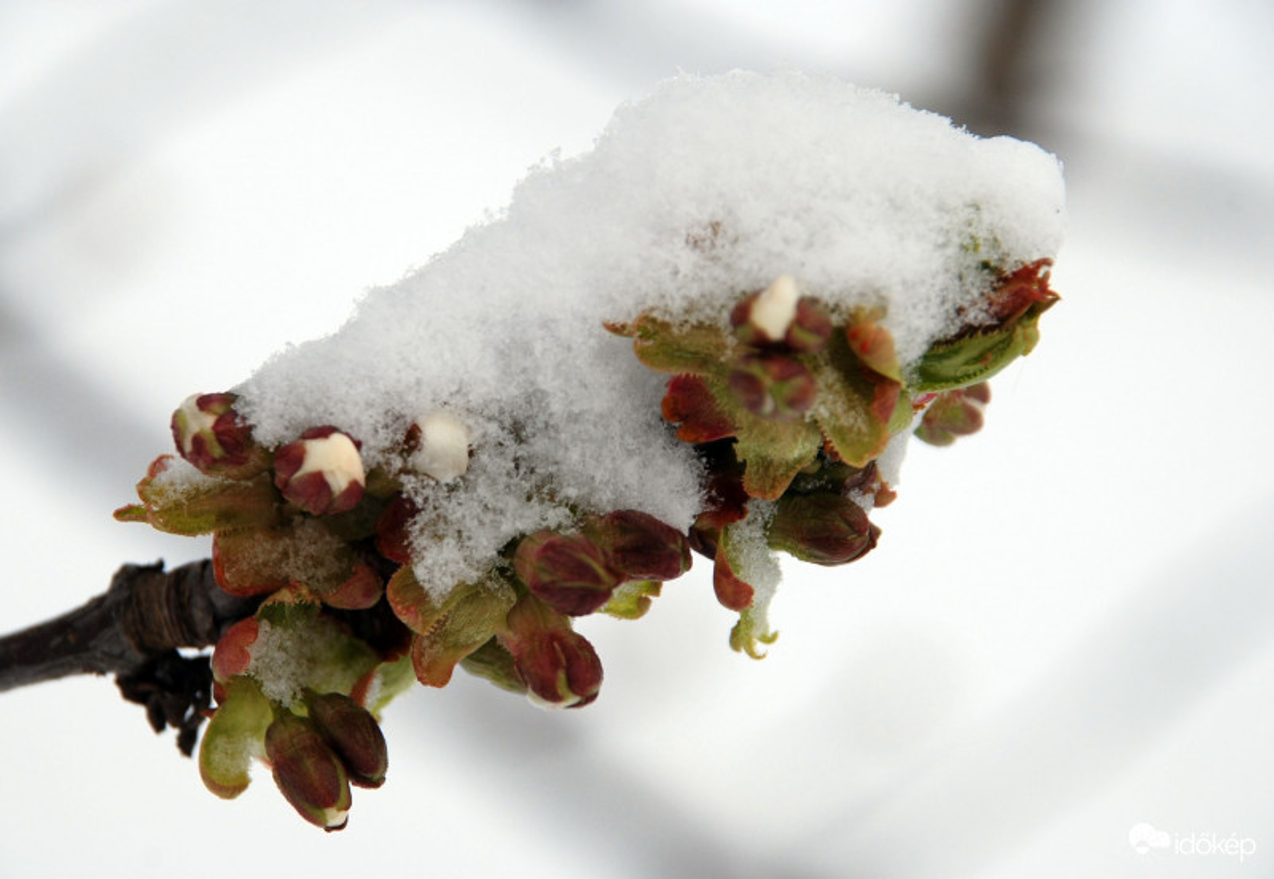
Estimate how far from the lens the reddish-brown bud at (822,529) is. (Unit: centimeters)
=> roughly 8.9 centimeters
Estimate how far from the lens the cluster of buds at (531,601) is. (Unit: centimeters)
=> roughly 9.1 centimeters
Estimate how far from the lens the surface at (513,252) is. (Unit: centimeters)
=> roughly 9.4 centimeters
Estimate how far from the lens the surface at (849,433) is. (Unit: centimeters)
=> roughly 8.1 centimeters
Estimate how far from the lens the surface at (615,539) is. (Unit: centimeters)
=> roughly 8.7 centimeters
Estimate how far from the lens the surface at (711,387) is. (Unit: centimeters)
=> roughly 8.3 centimeters
